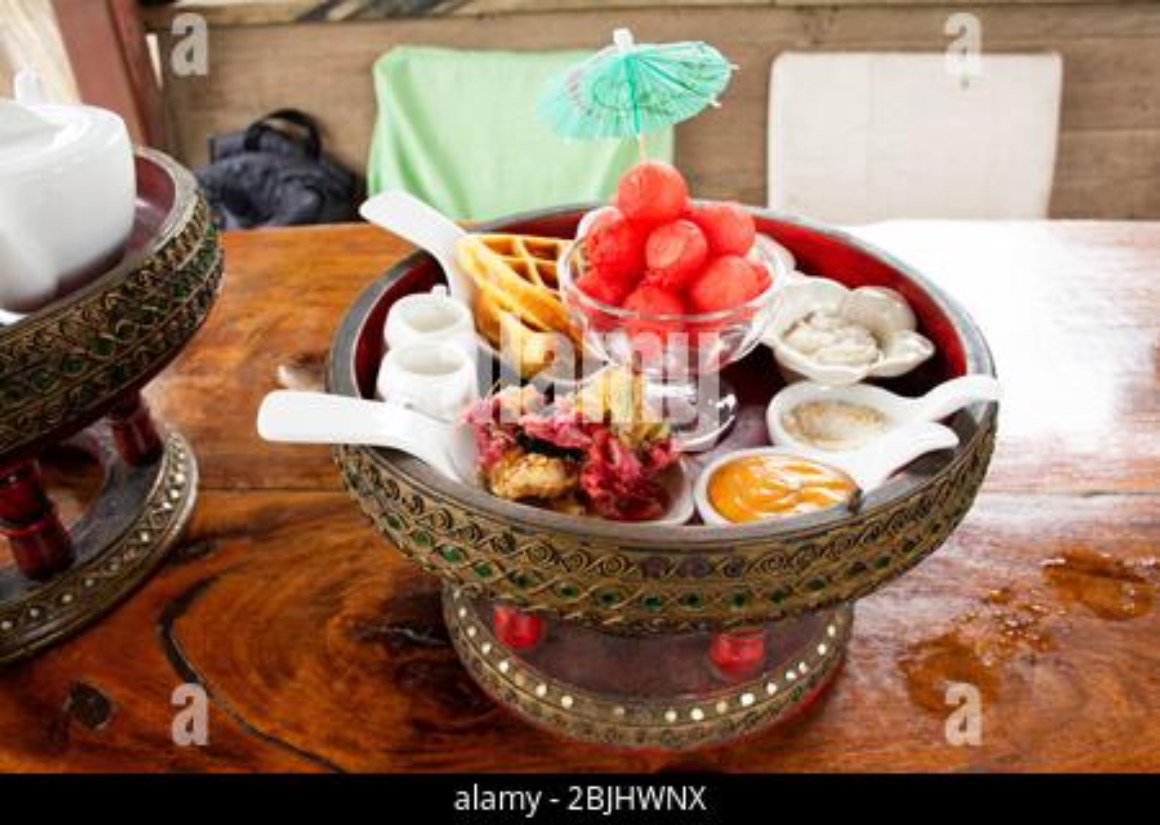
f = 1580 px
Q: check: width of the glass bowl located at (676, 346) < 0.051 m?
A: no
Q: how long is the white ceramic spoon located at (413, 436) actually, not in the image
Measure in metres.
A: approx. 0.206 m
Q: how far the green cloth located at (485, 135) from the glass bowl located at (676, 346)
Measure in metres.
A: approx. 1.094 m
Q: how big is the cocktail umbrella lengthwise
Measure in metres.
A: approx. 0.106 m
